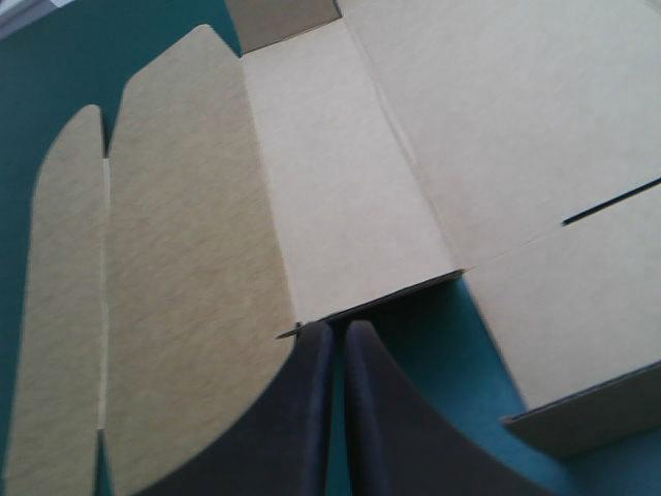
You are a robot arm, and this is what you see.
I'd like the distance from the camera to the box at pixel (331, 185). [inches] About 14.0 inches.
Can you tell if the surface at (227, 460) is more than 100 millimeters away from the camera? No.
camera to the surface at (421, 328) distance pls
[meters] About 0.285 meters.
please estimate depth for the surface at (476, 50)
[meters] About 0.360 meters.
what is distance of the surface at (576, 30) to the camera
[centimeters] About 33.0 centimeters.
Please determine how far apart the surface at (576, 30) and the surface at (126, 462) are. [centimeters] About 39.9 centimeters.
